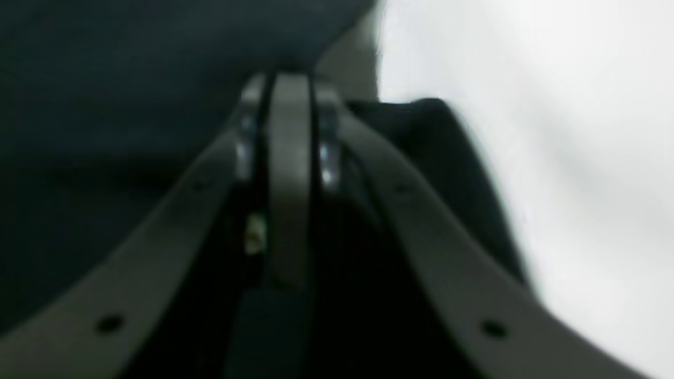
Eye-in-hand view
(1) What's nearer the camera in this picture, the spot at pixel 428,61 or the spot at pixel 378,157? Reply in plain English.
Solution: Between the spot at pixel 428,61 and the spot at pixel 378,157, the one more in the foreground is the spot at pixel 378,157.
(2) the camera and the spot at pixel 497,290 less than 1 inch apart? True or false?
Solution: false
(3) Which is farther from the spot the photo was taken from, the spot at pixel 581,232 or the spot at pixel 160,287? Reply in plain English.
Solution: Out of the spot at pixel 581,232 and the spot at pixel 160,287, the one further from the camera is the spot at pixel 581,232.
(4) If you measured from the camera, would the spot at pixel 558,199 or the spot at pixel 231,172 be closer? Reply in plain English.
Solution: Weighing the spot at pixel 558,199 against the spot at pixel 231,172 for camera distance, the nearer is the spot at pixel 231,172.
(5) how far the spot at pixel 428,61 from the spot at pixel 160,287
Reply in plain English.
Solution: The Euclidean distance from the spot at pixel 428,61 to the spot at pixel 160,287 measures 6.4 inches.
